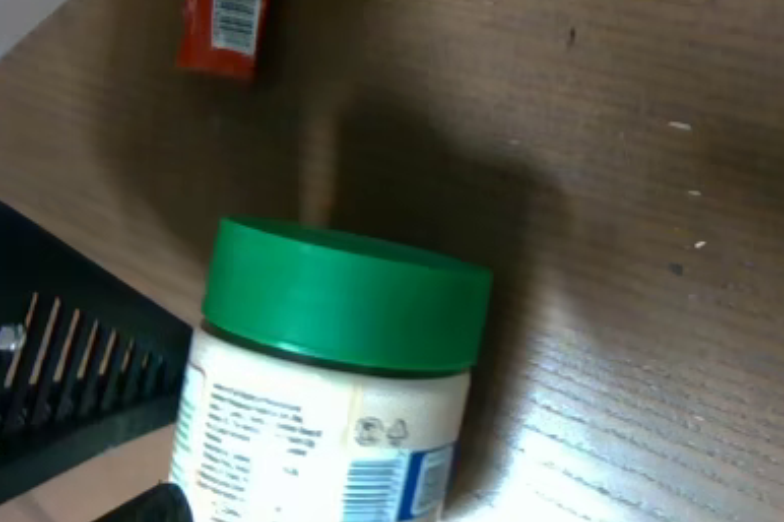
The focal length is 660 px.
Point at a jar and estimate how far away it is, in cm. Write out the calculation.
Position in the image: (332, 443)
Endpoints: (183, 402), (451, 460)
Size in pixels = √((451 − 183)² + (460 − 402)²) = 274 px
Actual size ≈ 5.9 cm
Depth = focal length × actual size ÷ size in pixels = 660 × 5.9 ÷ 274 = 14.2 cm
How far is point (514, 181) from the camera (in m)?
0.18
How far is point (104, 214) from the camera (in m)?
0.23
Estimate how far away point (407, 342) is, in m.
0.14
